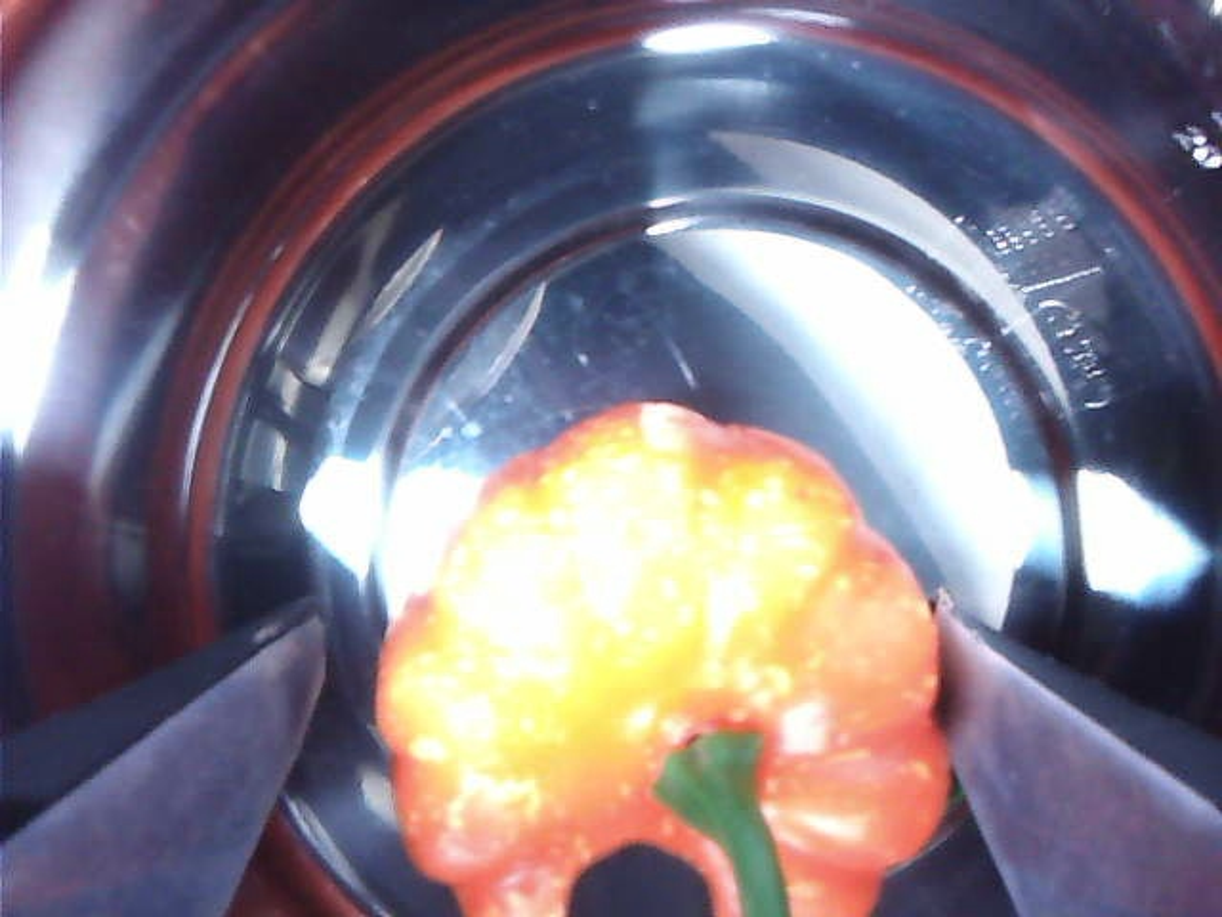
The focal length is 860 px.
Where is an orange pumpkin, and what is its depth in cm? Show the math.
Location: (652, 650)
Edge pixels: (382, 660), (936, 660)
Size in the image = 936 − 382 = 554 px
Physical size ≈ 6.7 cm
Distance = focal length × physical size ÷ size in the image = 860 × 6.7 ÷ 554 = 10.4 cm
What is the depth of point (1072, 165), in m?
0.14
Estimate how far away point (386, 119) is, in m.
0.14
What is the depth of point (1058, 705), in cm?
8.7
